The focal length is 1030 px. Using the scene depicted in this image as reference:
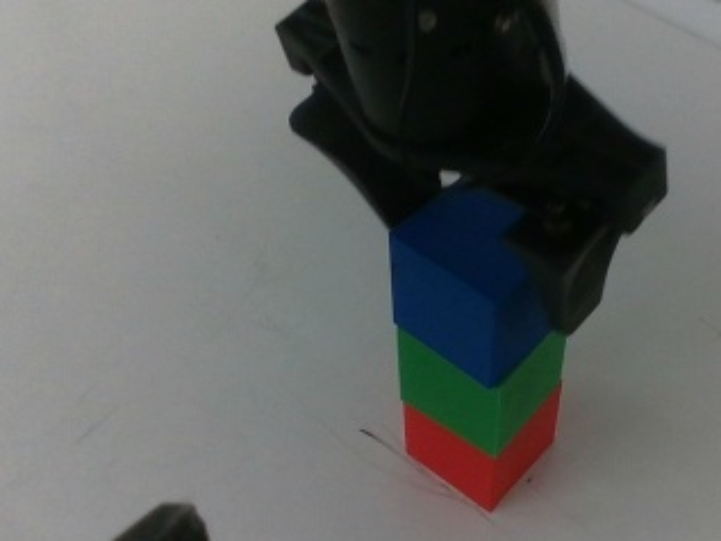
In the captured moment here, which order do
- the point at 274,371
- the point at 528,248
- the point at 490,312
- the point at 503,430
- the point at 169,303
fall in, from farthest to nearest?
the point at 169,303, the point at 274,371, the point at 503,430, the point at 490,312, the point at 528,248

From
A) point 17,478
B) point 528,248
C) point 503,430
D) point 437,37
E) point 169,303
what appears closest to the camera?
point 437,37

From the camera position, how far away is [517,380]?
1.237ft

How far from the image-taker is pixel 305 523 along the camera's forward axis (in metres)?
0.449

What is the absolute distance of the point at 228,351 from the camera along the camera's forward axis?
0.517 m

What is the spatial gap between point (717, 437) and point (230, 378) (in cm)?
23.5

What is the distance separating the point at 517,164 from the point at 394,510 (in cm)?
21.9

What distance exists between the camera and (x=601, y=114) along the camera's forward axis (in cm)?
29.3

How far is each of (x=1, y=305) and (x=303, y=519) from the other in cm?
20.3

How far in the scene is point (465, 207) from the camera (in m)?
0.353

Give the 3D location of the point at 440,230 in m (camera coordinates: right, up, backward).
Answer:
(0.027, 0.014, -0.349)

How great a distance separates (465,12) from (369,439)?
27.2 cm

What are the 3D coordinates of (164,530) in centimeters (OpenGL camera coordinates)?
(-2.0, -2.7, -10.6)

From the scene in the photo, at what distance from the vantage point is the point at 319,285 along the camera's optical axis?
0.545m

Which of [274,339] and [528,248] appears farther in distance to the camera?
[274,339]

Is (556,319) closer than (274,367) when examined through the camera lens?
Yes

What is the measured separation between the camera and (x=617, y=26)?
0.703 metres

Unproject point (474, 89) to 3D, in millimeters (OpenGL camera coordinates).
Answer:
(29, 47, -265)

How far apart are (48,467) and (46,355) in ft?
0.213

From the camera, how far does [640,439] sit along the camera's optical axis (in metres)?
0.471

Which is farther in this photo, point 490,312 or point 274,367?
point 274,367

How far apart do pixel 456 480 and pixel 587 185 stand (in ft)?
0.673

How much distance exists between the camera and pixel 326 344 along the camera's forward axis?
518 millimetres
